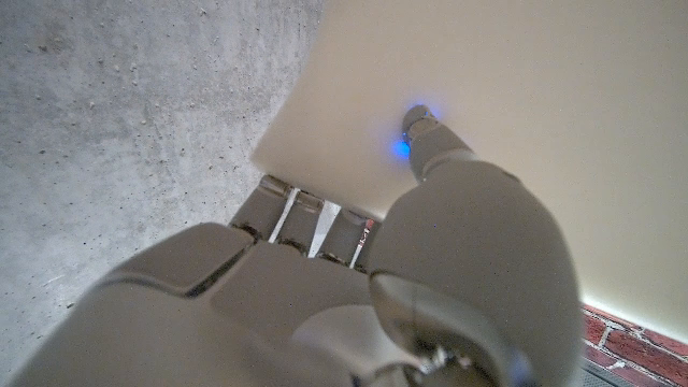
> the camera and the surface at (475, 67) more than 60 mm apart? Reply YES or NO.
YES
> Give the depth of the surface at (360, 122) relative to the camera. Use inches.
5.5 in
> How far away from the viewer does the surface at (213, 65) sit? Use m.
0.438 m
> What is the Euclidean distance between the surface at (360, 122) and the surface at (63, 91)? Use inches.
16.5 in
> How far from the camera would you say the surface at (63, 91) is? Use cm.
30.7 cm
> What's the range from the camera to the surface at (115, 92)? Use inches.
13.6 in
